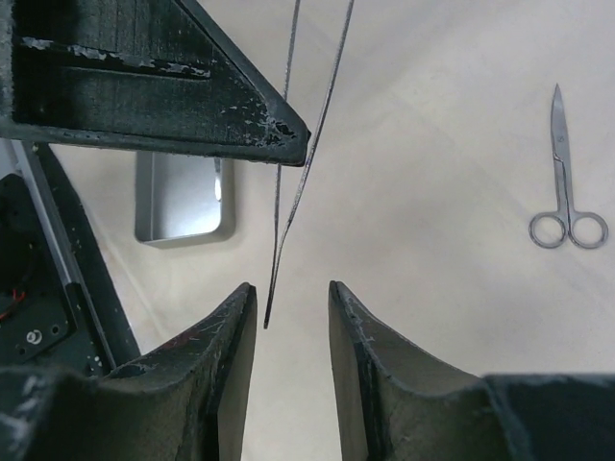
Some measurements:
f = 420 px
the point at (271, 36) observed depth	416 mm.
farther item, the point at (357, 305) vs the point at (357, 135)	The point at (357, 135).
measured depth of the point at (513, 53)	358 mm.
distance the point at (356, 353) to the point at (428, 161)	294 mm.
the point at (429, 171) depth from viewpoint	350 mm.
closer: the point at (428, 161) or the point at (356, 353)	The point at (356, 353).
